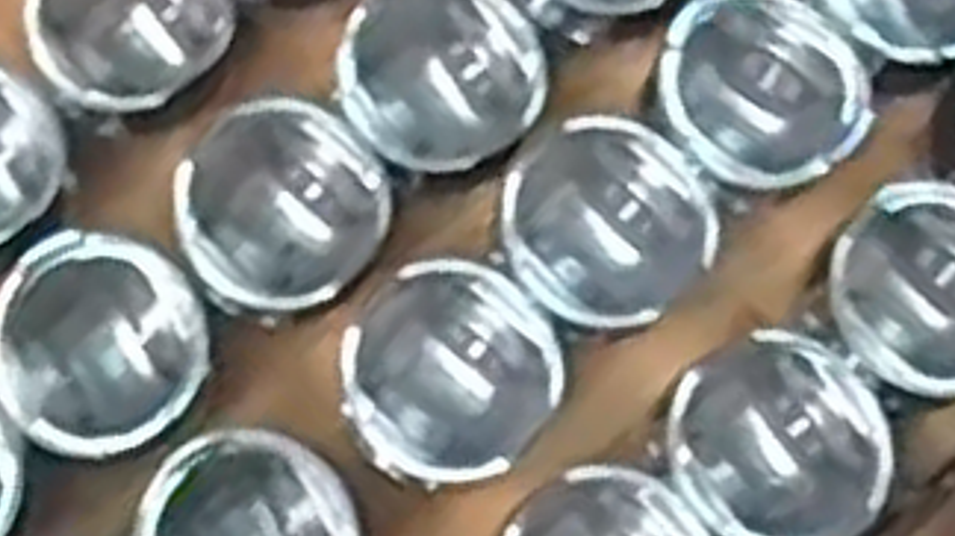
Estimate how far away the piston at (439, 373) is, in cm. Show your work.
Edges: (452, 257), (452, 486)
Actual span ≈ 9.2 cm
Span in the image = 486 - 257 = 229 px
Focal length ≈ 1860 px
Distance = focal length × actual span / span in the image = 1860 × 9.2 / 229 = 74.7 cm
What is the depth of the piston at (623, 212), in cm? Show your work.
Edges: (498, 227), (721, 227)
Actual span ≈ 9.2 cm
Span in the image = 721 - 498 = 223 px
Distance = focal length × actual span / span in the image = 1860 × 9.2 / 223 = 76.7 cm
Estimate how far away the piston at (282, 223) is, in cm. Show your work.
Edges: (282, 97), (282, 319)
Actual span ≈ 9.1 cm
Span in the image = 319 - 97 = 222 px
Distance = focal length × actual span / span in the image = 1860 × 9.1 / 222 = 76.2 cm
